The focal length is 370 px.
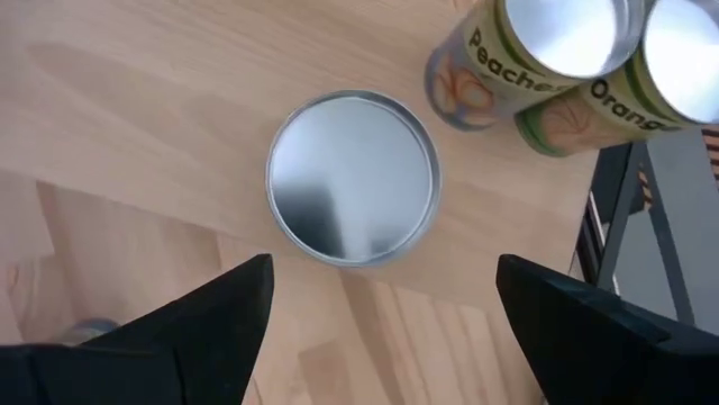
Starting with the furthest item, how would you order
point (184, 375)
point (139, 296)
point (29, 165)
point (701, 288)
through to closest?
1. point (701, 288)
2. point (139, 296)
3. point (29, 165)
4. point (184, 375)

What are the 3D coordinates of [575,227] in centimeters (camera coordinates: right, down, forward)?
(16.6, 1.7, 27.4)

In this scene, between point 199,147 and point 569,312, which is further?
point 199,147

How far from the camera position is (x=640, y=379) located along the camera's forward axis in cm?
6.1

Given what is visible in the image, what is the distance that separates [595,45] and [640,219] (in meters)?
1.68

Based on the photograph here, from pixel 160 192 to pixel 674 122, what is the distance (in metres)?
0.29

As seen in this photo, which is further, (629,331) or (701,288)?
(701,288)

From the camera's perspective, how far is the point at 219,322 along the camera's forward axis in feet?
0.23

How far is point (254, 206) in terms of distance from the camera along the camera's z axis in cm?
23.9

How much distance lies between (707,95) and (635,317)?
0.18 meters

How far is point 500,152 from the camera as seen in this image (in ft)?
0.87

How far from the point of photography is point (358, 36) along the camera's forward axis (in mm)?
254

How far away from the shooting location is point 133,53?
0.23 meters

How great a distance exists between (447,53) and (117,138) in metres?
0.21

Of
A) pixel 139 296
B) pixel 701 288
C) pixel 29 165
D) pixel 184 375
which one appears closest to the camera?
pixel 184 375

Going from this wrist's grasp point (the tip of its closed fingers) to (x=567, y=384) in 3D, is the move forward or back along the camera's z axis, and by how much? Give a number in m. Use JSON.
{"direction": "back", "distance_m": 0.031}

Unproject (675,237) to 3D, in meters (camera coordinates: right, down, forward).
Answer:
(1.325, 0.137, 1.495)

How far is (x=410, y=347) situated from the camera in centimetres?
39.1

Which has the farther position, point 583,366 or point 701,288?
point 701,288

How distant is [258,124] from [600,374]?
0.731 ft

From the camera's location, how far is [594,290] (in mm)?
80

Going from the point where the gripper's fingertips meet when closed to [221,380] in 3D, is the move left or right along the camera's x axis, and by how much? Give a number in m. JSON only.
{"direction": "left", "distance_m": 0.038}

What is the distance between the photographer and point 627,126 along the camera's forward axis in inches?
7.63

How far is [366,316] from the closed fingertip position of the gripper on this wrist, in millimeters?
293

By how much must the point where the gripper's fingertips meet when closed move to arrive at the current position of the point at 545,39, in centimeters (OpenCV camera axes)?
(7.6, -9.3, 5.5)

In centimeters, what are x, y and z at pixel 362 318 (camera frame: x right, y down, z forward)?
(0.6, 12.0, 38.4)

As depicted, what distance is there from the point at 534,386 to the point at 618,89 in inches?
14.05
